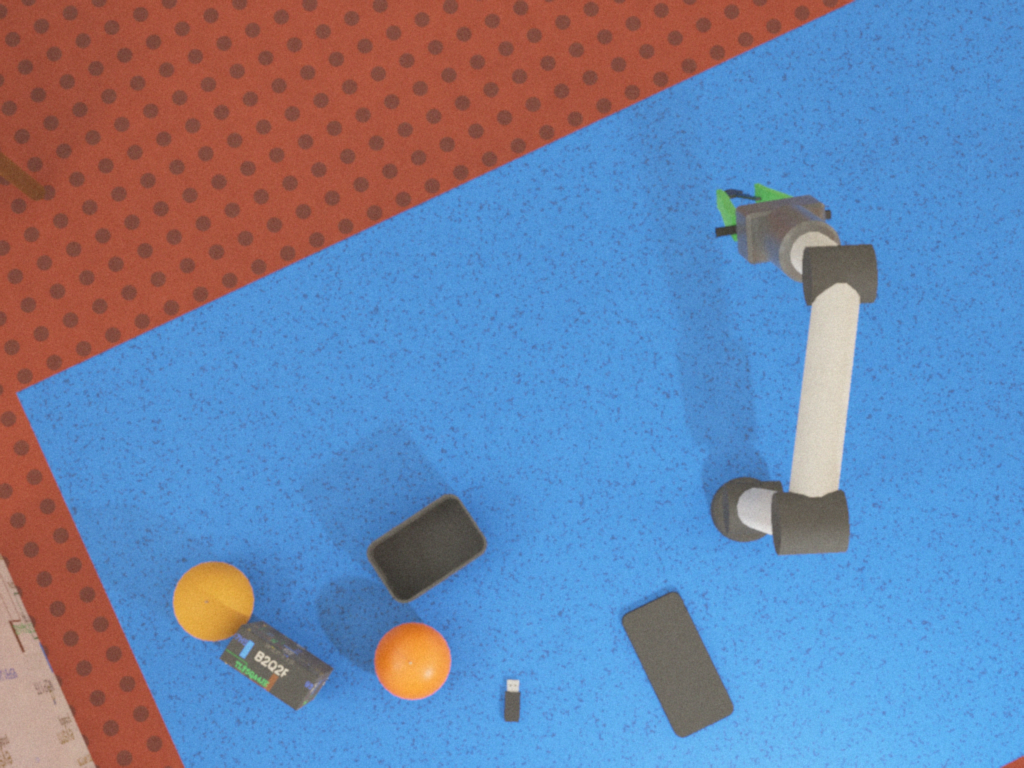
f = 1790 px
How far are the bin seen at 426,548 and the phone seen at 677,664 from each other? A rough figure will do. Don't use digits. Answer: Twenty-nine centimetres
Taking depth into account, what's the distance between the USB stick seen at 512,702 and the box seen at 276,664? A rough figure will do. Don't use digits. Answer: Twenty-eight centimetres
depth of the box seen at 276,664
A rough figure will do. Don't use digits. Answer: One hundred seventy-three centimetres
